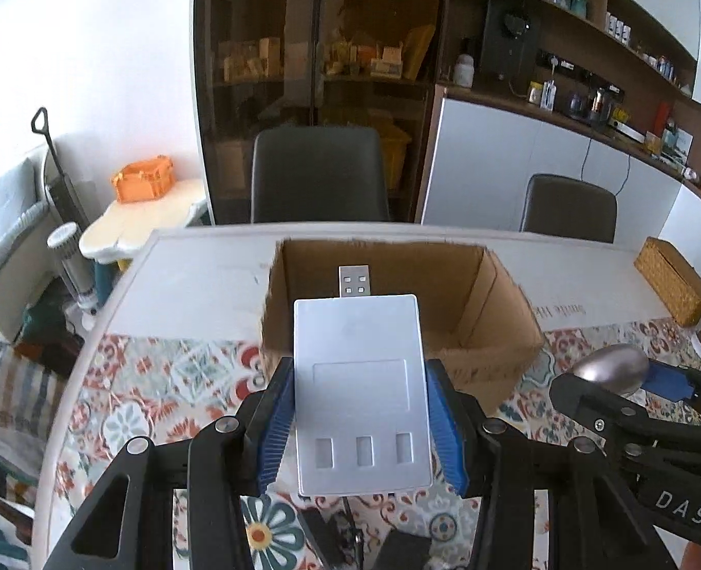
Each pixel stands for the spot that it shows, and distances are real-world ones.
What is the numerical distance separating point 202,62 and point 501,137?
1.076 metres

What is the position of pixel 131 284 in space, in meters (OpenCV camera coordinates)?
(-0.399, -0.001, 0.474)

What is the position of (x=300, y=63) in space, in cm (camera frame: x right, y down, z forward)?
(-17.8, -75.3, 87.8)

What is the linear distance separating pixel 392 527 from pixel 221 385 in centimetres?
25.5

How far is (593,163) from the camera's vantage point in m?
0.929

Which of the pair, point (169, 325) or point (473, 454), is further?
point (169, 325)

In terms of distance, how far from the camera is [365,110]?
1.059m

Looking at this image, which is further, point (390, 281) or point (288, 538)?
point (390, 281)

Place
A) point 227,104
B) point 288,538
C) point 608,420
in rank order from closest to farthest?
point 608,420
point 288,538
point 227,104

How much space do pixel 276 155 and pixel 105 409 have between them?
75.0cm

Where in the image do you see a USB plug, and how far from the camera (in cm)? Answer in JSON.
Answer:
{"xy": [360, 389], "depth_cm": 10.0}

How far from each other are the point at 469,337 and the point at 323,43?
100.7cm

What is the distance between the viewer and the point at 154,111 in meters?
1.146

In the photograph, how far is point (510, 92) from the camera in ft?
3.559

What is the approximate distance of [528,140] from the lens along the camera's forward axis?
35.84 inches

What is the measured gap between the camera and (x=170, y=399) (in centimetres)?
32.8

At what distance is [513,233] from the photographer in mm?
654

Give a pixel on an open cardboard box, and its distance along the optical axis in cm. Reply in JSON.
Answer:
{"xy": [492, 307], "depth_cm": 32.1}

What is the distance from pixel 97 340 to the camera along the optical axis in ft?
1.231
